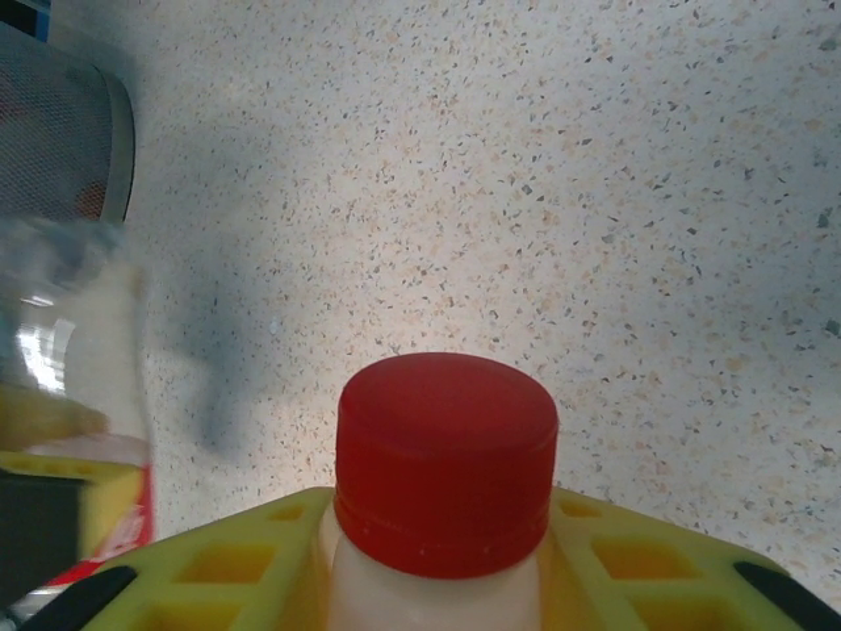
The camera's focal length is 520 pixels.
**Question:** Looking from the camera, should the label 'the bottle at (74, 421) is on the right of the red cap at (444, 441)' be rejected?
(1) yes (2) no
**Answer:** 1

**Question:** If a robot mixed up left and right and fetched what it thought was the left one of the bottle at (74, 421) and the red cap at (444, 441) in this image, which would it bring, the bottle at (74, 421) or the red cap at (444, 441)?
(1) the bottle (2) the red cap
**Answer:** 2

